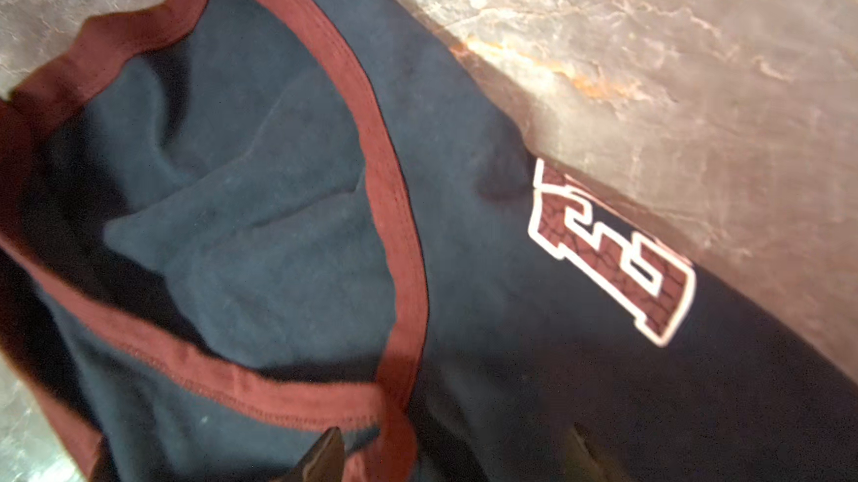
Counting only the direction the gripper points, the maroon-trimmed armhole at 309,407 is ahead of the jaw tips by 2.7cm.
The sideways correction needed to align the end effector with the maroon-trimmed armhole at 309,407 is 5.2cm to the left.
